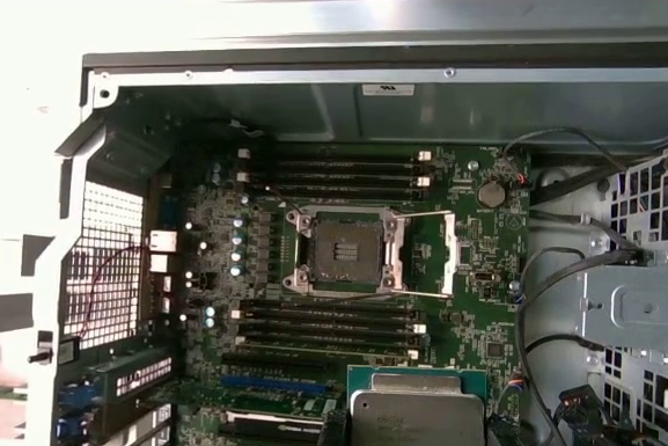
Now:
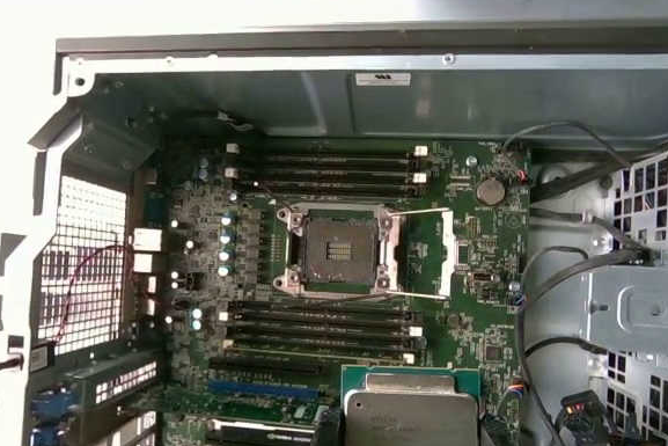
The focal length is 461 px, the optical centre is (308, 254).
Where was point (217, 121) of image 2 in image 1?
[229, 127]
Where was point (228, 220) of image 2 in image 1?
[240, 222]
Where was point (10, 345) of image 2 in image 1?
[40, 340]
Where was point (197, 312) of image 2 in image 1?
[210, 310]
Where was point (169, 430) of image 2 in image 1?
[183, 423]
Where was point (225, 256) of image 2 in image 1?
[236, 257]
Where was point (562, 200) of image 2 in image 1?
[561, 203]
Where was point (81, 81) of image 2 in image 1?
[106, 93]
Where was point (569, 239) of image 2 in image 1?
[567, 240]
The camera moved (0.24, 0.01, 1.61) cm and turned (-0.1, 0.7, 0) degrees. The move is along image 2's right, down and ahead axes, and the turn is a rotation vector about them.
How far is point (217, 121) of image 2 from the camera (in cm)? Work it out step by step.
Same point in image 1: (229, 127)
Lens distortion: small
With the camera's turn undone = (229, 127) rotated by (0.1, -0.7, 0) degrees = (223, 126)
Shift in x = 223 - 217 = 6 px, too small to triangulate
Depth by eye ≈ 34.5 cm
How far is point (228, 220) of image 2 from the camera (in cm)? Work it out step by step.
Same point in image 1: (240, 222)
Lens distortion: small
With the camera's turn undone = (240, 222) rotated by (0.1, -0.7, 0) degrees = (234, 221)
Shift in x = 234 - 228 = 6 px, too small to triangulate
Depth by eye ≈ 37.4 cm
